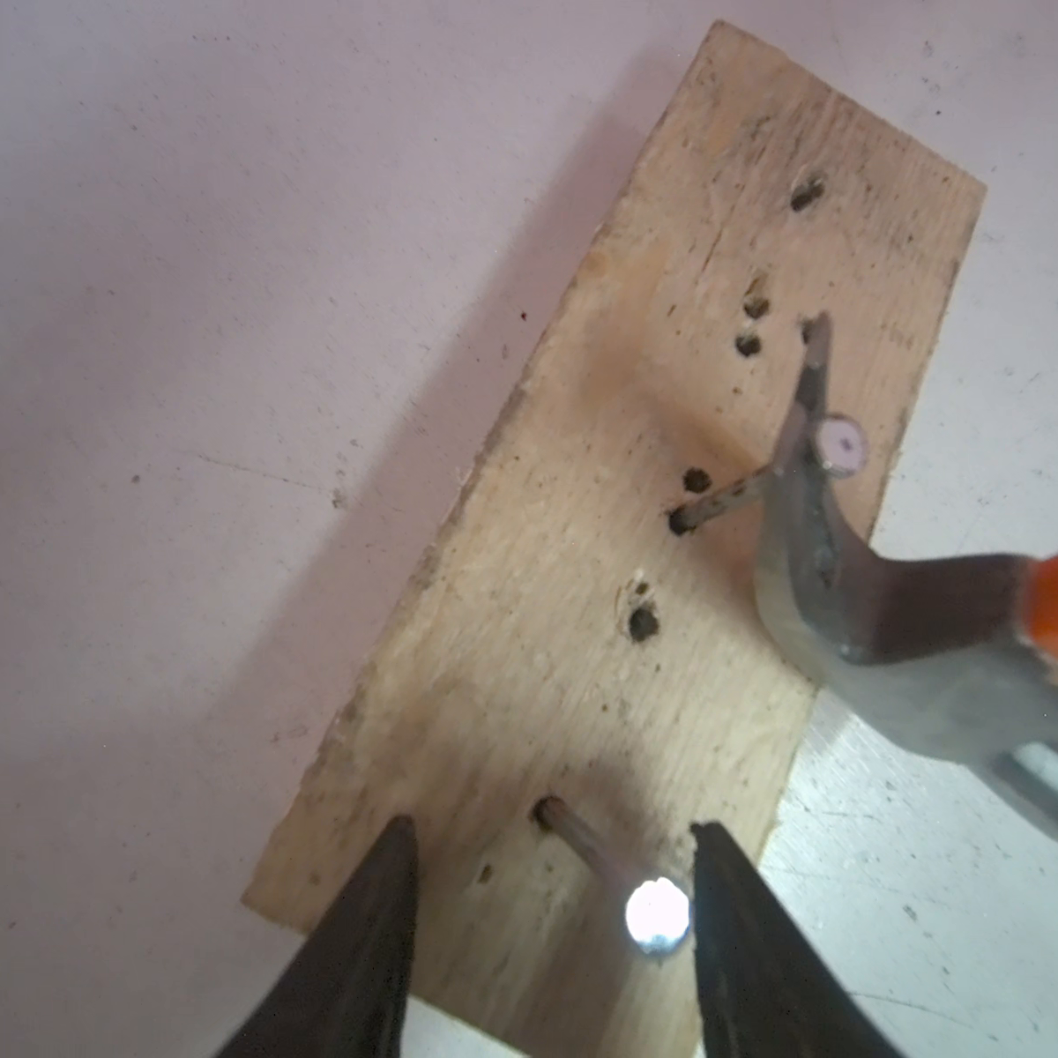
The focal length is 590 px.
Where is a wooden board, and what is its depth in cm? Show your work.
Pixel: (525, 593)
Edges: (445, 1011), (915, 140)
Size in the image = √((915 - 445)² + (1011 - 140)²) = 990 px
Real size ≈ 19.8 cm
Distance from the camera = focal length · real size / size in the image = 590 · 19.8 / 990 = 11.8 cm
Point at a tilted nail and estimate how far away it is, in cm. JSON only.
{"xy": [727, 493], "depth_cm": 11.3}
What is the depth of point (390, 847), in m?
0.086
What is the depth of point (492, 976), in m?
0.097
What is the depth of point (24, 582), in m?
0.132
